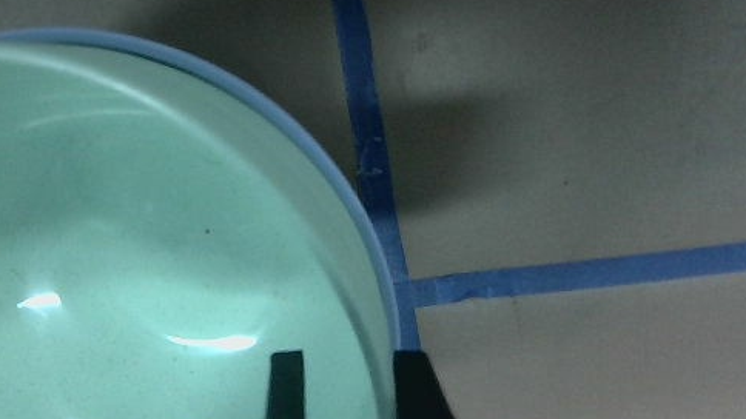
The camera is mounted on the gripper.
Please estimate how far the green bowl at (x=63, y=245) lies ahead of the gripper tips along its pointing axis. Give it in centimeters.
Approx. 6.5 cm.
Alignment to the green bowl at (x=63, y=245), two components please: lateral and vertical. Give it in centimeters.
8.4 cm to the left, then 1.7 cm up.
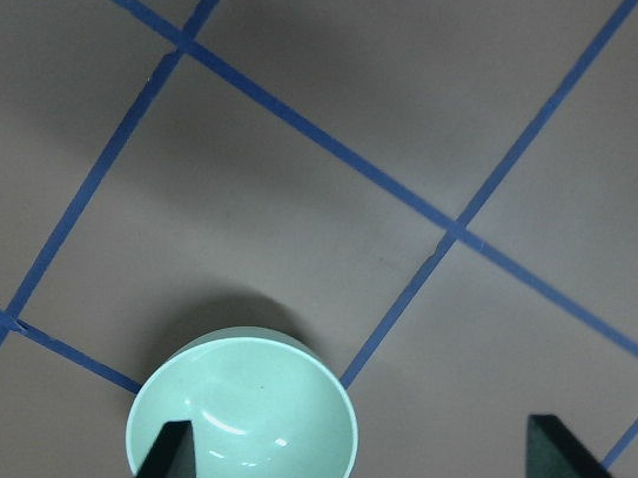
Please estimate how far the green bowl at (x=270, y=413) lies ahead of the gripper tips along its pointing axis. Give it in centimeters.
Approx. 24.2 cm.
